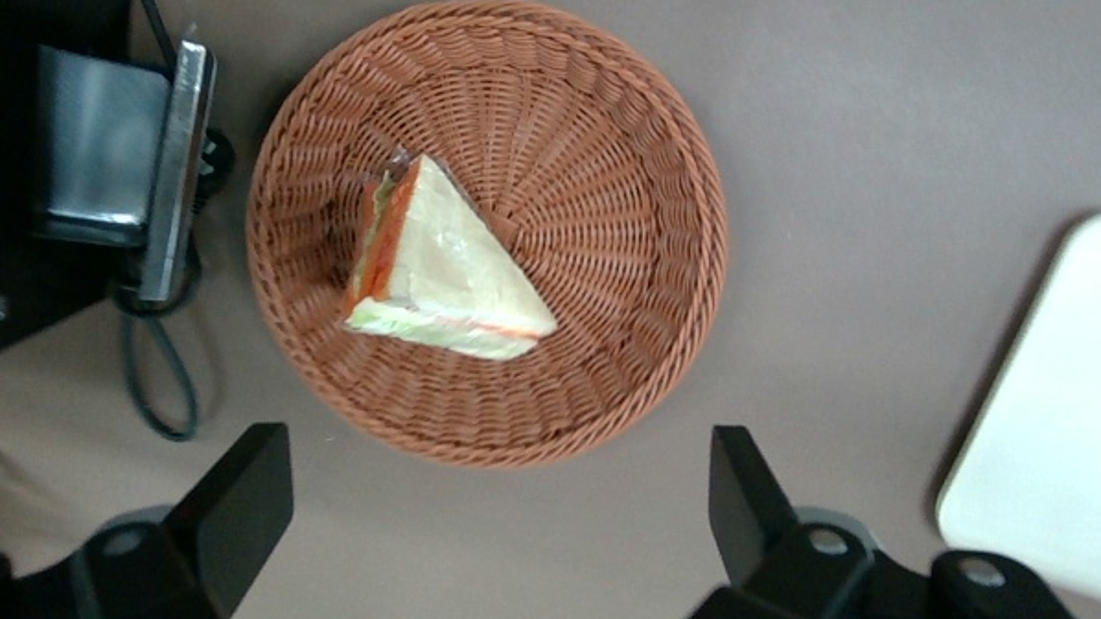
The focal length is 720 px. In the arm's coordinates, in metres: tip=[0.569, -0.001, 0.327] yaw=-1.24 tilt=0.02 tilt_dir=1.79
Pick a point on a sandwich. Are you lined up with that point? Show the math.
Sandwich: at (433, 280)
Where the gripper would land: (549, 210)
Error right in the image: about -0.060 m
Error up in the image: about -0.023 m
Image right, in the arm's axes = (cos(yaw), sin(yaw)) = (cos(-1.24), sin(-1.24)) = (0.325, -0.946)
Image up, in the arm's axes = (-sin(yaw), cos(yaw)) = (0.946, 0.325)
Move = error right * image right + error up * image up = -0.060 * (0.325, -0.946) + (-0.023) * (0.946, 0.325) = (-0.041, 0.049) m
Goal = tip + move = (0.569, -0.001) + (-0.041, 0.049) = (0.528, 0.048) m
Distance to move = sqrt((-0.041)^2 + 0.049^2) = 0.064 m
Lined up (within 0.02 m)? 0.064 >= 0.02, so no
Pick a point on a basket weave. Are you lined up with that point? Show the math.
Basket weave: at (573, 142)
Where the gripper would land: (549, 210)
Error right in the image: about 0.016 m
Error up in the image: about 0.044 m
Image right, in the arm's axes = (cos(yaw), sin(yaw)) = (cos(-1.24), sin(-1.24)) = (0.325, -0.946)
Image up, in the arm's axes = (-sin(yaw), cos(yaw)) = (0.946, 0.325)
Move = error right * image right + error up * image up = 0.016 * (0.325, -0.946) + 0.044 * (0.946, 0.325) = (0.047, -0.001) m
Goal = tip + move = (0.569, -0.001) + (0.047, -0.001) = (0.616, -0.002) m
Distance to move = sqrt(0.047^2 + (-0.001)^2) = 0.047 m
Lined up (within 0.02 m)? 0.047 >= 0.02, so no
